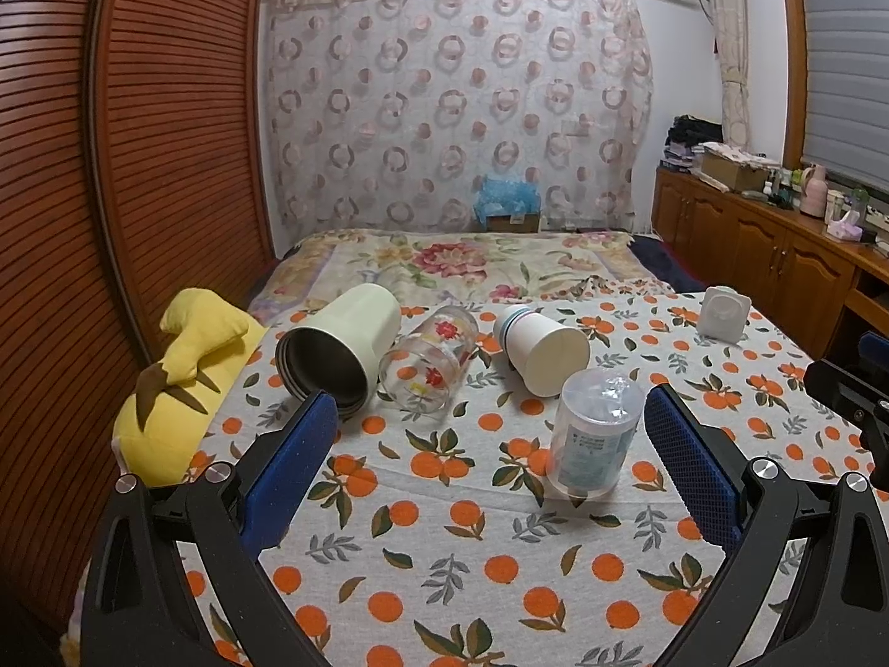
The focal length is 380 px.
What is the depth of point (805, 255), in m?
1.132
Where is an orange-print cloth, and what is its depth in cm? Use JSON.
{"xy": [493, 543], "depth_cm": 20.7}
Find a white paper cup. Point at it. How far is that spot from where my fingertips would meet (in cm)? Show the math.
Where the fingertips would meet: at (491, 381), depth ≈ 13.1 cm
White paper cup: at (543, 350), depth ≈ 32.2 cm
Ahead = object depth − fingertip depth = 32.2 − 13.1 = 19.1 cm
Right of the fingertips ≈ 4.5 cm
Down from the fingertips ≈ 2.4 cm
Distance = √(ahead² + right² + down²) = √(19.1² + 4.5² + 2.4²) = 19.8 cm
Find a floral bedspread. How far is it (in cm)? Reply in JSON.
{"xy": [468, 261], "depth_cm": 135.0}
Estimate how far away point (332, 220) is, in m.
2.189
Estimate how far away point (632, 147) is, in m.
2.164
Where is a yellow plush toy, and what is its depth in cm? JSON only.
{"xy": [183, 388], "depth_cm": 40.6}
